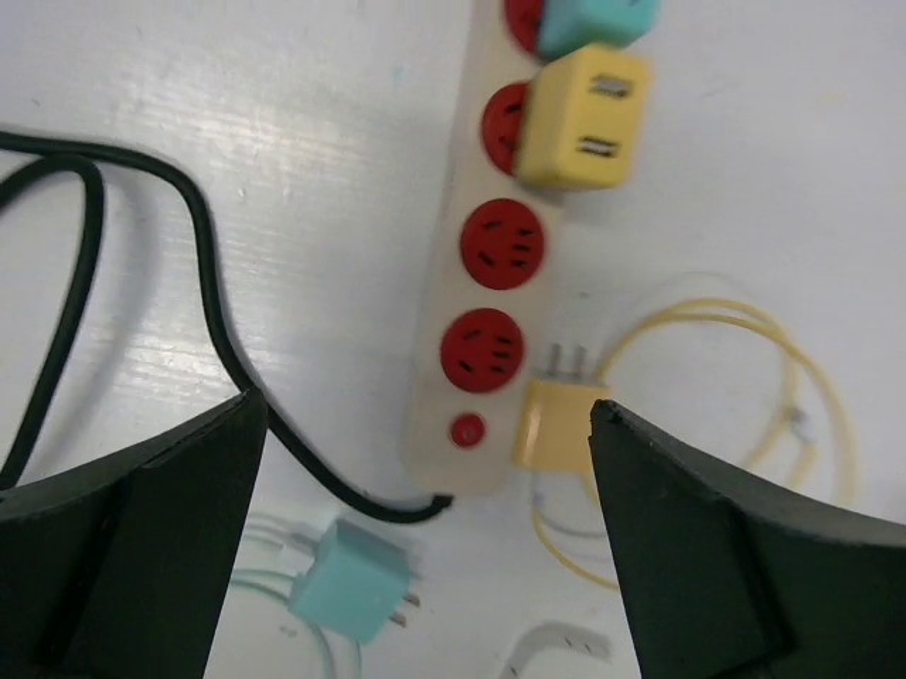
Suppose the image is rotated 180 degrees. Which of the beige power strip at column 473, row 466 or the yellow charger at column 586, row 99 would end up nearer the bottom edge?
the yellow charger

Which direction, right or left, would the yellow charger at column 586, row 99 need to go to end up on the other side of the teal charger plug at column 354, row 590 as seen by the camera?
left

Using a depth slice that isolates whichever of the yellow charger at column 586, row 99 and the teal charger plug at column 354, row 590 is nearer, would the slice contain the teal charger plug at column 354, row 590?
no

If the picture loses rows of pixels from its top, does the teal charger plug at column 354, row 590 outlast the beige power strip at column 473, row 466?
yes

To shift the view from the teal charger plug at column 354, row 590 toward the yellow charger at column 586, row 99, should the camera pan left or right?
right

